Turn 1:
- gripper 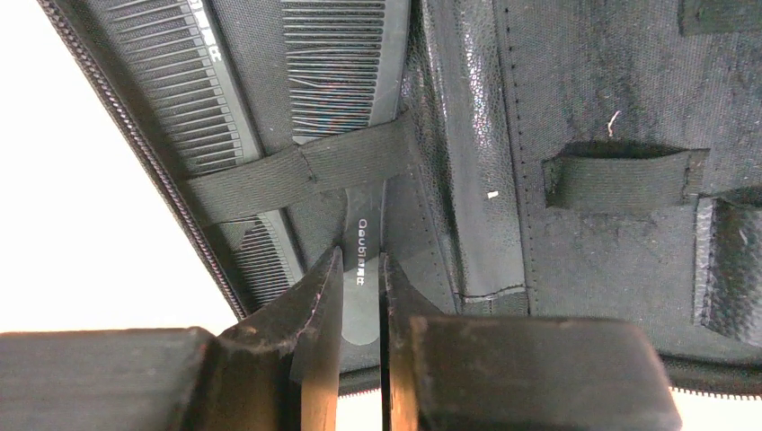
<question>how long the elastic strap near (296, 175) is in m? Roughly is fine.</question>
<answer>0.07 m</answer>
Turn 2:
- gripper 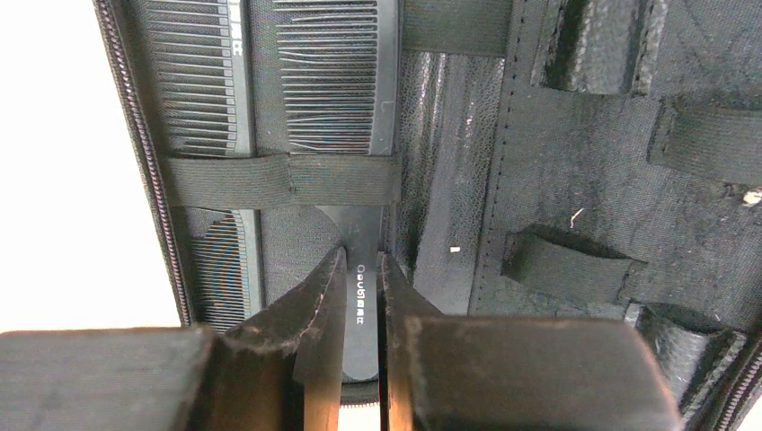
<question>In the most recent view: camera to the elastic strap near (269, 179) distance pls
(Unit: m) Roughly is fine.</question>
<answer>0.13 m</answer>
